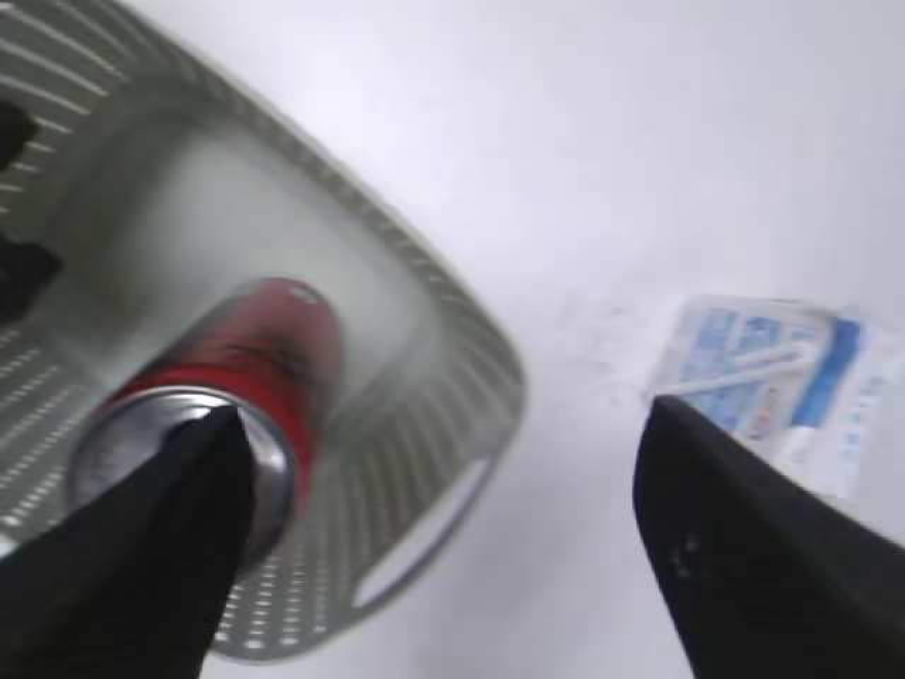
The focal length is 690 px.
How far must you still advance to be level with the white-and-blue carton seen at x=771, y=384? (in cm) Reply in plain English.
The forward distance from the fingertips along the gripper's axis to the white-and-blue carton seen at x=771, y=384 is 11.3 centimeters.

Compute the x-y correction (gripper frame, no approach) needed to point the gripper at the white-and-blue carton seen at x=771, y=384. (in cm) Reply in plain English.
To center the white-and-blue carton seen at x=771, y=384 on the tool axis, the gripper moves 11.7 centimeters to the right and 5.3 centimeters down.

